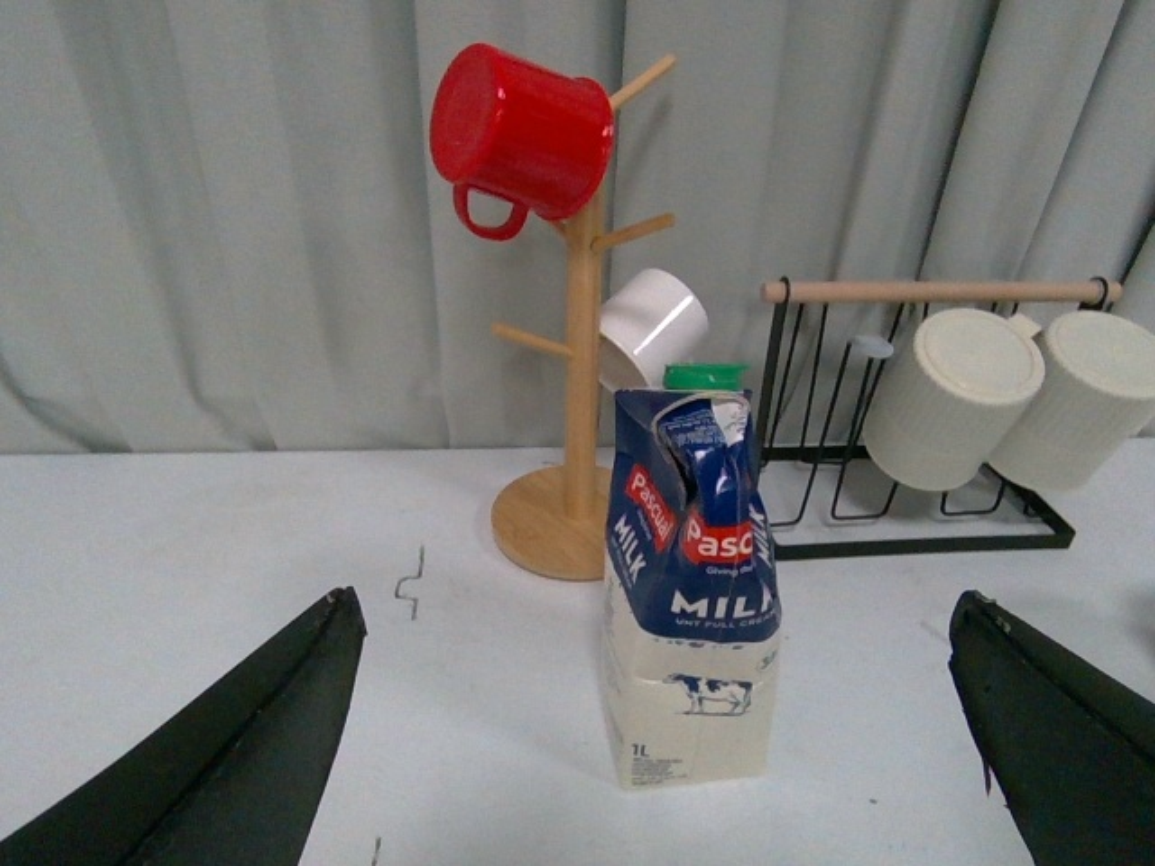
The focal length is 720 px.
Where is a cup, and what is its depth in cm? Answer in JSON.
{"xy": [518, 130], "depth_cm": 33.3}
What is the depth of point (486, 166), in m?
0.340
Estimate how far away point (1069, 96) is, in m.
0.453
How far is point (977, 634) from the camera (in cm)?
9.4
